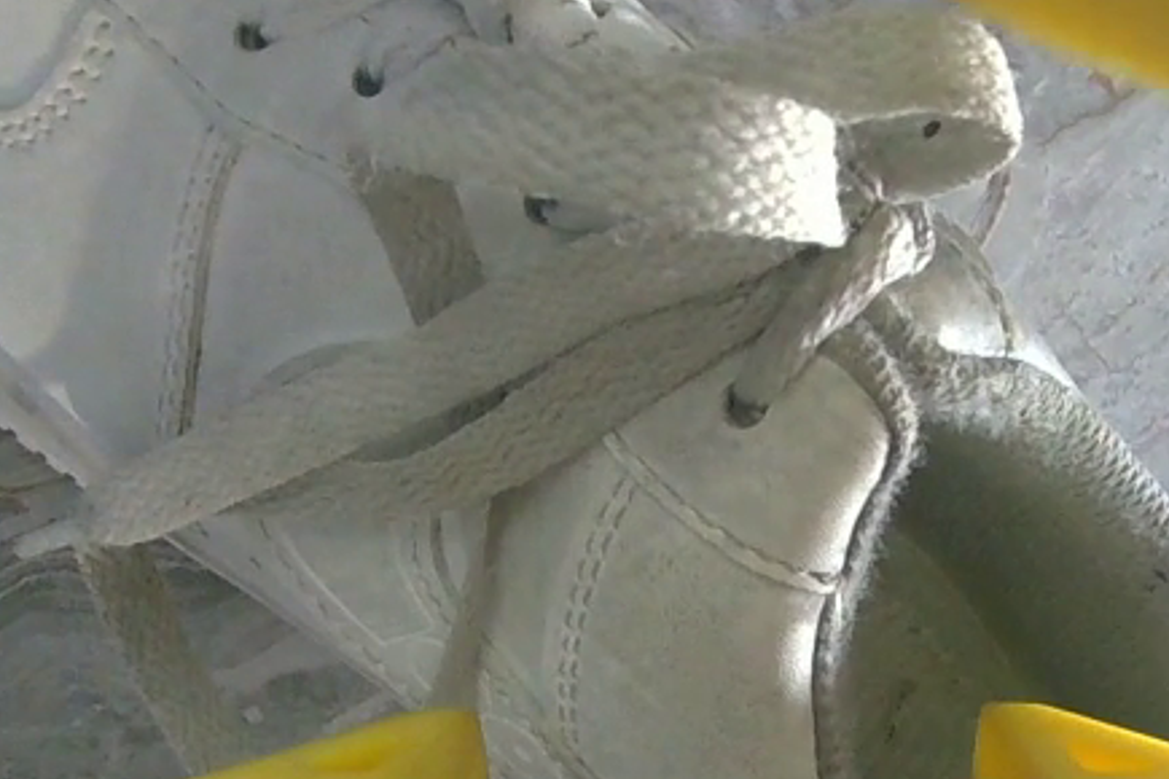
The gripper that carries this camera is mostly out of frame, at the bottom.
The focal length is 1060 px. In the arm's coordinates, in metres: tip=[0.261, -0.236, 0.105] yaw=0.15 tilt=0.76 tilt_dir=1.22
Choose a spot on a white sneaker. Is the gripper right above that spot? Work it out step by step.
White sneaker: pixel (227, 52)
Spot straight below the gripper: (713, 760)
Error right in the image: about -0.047 m
Error up in the image: about 0.070 m
Image right, in the arm's axes = (cos(yaw), sin(yaw)) = (cos(0.15), sin(0.15)) = (0.989, 0.149)
Image up, in the arm's axes = (-sin(yaw), cos(yaw)) = (-0.149, 0.989)
Move = error right * image right + error up * image up = -0.047 * (0.989, 0.149) + 0.070 * (-0.149, 0.989) = (-0.057, 0.062) m
New position = tip + move = (0.261, -0.236) + (-0.057, 0.062) = (0.204, -0.174) m
Distance to move = sqrt((-0.057)^2 + 0.062^2) = 0.084 m
Lined up (within 0.02 m)? 0.084 >= 0.02, so no
